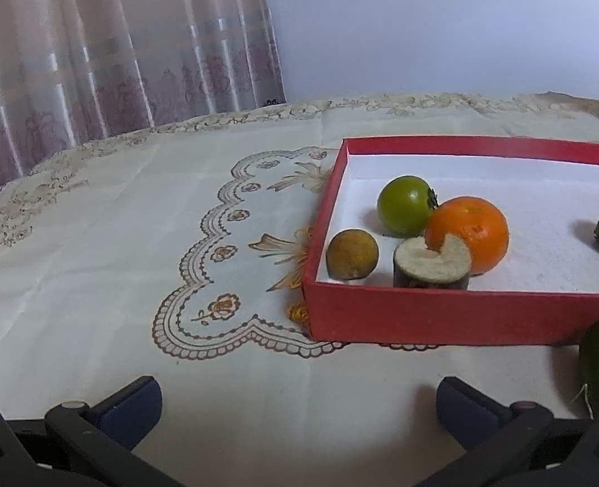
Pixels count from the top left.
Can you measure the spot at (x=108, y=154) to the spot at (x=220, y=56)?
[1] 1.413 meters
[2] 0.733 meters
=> [2]
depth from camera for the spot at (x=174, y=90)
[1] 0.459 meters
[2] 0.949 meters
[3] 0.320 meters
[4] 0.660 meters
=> [2]
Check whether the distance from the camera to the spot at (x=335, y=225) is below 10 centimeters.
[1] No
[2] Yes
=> [1]
